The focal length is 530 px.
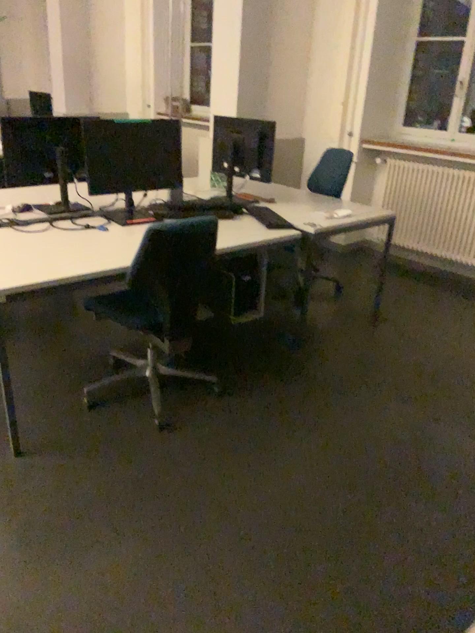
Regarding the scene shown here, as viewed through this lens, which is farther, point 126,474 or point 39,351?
point 39,351

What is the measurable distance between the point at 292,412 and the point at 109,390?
90 centimetres

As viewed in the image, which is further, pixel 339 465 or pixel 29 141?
pixel 29 141

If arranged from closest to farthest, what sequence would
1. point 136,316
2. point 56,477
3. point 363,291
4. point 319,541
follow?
1. point 319,541
2. point 56,477
3. point 136,316
4. point 363,291

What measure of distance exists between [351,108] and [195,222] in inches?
120

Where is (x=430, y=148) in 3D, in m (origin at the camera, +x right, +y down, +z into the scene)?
(1.65, -1.37, 4.48)

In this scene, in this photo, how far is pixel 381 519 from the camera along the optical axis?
76.5 inches

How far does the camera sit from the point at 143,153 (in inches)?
108

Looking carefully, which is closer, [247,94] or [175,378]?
[175,378]

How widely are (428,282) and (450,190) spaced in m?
0.77

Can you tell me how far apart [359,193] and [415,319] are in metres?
1.66

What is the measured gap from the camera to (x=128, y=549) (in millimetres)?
1760

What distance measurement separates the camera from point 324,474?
2.15m

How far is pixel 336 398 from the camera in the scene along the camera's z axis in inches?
106

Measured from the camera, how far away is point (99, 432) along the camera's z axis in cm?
232

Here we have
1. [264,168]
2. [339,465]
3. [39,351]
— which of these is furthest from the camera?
[264,168]

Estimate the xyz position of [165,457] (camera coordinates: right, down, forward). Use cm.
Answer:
(-30, 62, 220)

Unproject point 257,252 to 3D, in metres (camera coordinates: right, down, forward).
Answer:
(0.12, -0.33, 3.05)

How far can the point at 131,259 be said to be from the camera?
2197 mm

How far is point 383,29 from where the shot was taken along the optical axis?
4391 millimetres

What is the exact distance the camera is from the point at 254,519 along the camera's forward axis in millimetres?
1908

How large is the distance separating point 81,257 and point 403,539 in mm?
1675

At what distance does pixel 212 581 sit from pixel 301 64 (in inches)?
170
